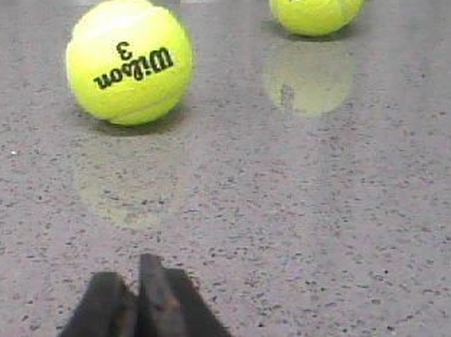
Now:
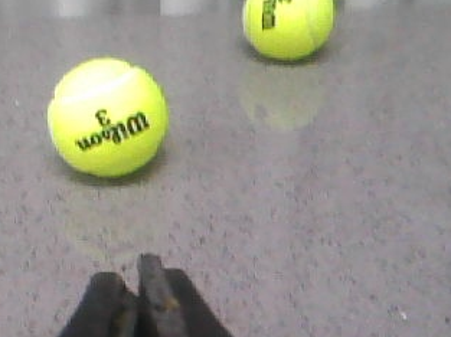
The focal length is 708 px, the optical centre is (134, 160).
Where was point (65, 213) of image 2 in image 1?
[82, 156]
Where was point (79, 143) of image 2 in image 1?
[99, 80]
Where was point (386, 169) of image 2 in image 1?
[428, 122]
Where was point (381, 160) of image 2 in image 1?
[421, 115]
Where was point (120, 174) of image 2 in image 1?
[140, 123]
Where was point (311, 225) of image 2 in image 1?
[350, 167]
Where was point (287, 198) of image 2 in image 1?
[321, 144]
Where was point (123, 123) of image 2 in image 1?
[145, 57]
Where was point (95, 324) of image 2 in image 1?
on the gripper
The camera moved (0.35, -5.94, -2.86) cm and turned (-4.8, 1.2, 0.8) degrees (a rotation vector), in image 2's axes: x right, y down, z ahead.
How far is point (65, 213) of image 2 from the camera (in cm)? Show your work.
In image 1: (82, 156)
Lens distortion: small
Corrected for the turn = (82, 156) rotated by (4.8, -1.2, -0.8) degrees = (66, 97)
Parallax in y = 97 − 213 = -116 px
Pixels from centre = 97 − 160 = -63 px
Depth = (focal length × move down − pixels from centre × move ahead) ÷ parallax = (708 × (-5.94) − (-63) × (-2.86)) ÷ (-116) = (-4205.52 − 180.18) ÷ (-116) = -4385.7 ÷ (-116) = 37.8 cm
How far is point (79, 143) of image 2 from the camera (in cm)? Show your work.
In image 1: (99, 80)
Lens distortion: small
Corrected for the turn = (99, 80) rotated by (4.8, -1.2, -0.8) degrees = (82, 20)
Parallax in y = 20 − 143 = -123 px
Pixels from centre = 20 − 160 = -140 px
Depth = (focal length × move down − pixels from centre × move ahead) ÷ parallax = (708 × (-5.94) − (-140) × (-2.86)) ÷ (-123) = (-4205.52 − 400.4) ÷ (-123) = -4605.92 ÷ (-123) = 37.4 cm
